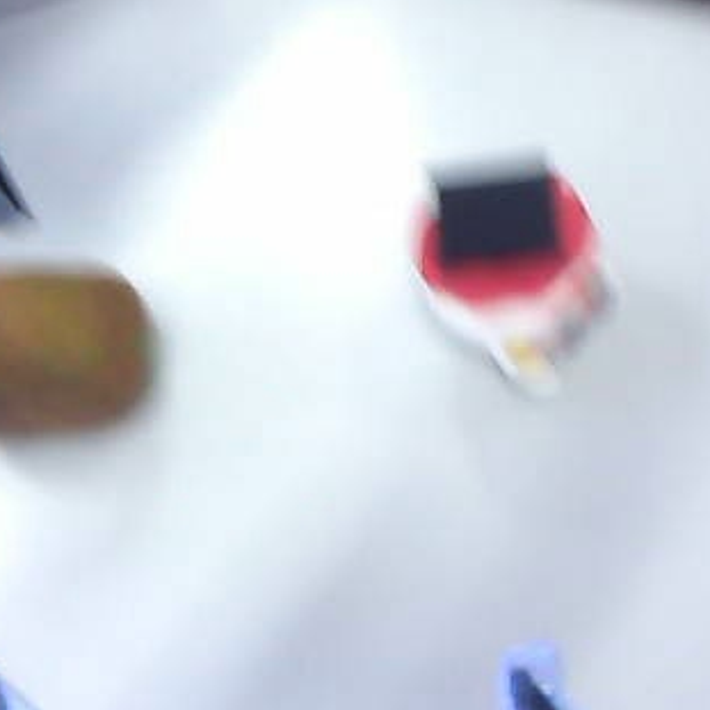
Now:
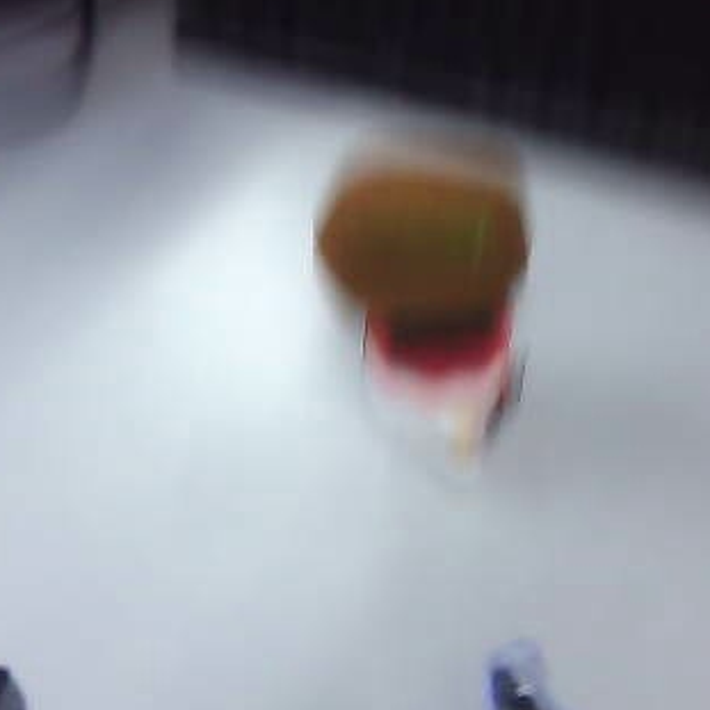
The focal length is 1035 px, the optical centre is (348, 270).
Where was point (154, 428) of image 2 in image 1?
[182, 361]
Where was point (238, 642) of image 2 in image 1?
[277, 616]
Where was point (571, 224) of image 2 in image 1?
[670, 95]
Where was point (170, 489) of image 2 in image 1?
[200, 434]
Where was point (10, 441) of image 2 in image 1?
hidden
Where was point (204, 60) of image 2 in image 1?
out of view
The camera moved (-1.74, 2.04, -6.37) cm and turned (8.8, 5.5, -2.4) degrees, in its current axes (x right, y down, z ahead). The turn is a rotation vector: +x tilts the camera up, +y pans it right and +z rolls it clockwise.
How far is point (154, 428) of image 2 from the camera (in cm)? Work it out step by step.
Same point in image 1: (182, 361)
Lens distortion: small
Without the rotation = (182, 361) rotated by (-8.8, -5.5, 2.4) degrees = (65, 519)
Parallax in y = 519 - 428 = 91 px
Pixels from centre = 519 - 270 = 249 px
Depth = (focal length * move down - pixels from centre * move ahead) / parallax = (1035 * 2.04 - 249 * (-6.37)) / 91 = (2111.4 - (-1586.13)) / 91 = 3697.53 / 91 = 40.6 cm
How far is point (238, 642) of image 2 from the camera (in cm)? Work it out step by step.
Same point in image 1: (277, 616)
Lens distortion: small
Without the rotation = (277, 616) rotated by (-8.8, -5.5, 2.4) degrees = (149, 804)
Parallax in y = 804 - 642 = 162 px
Pixels from centre = 804 - 270 = 534 px
Depth = (focal length * move down - pixels from centre * move ahead) / parallax = (1035 * 2.04 - 534 * (-6.37)) / 162 = (2111.4 - (-3401.58)) / 162 = 5512.98 / 162 = 34.0 cm
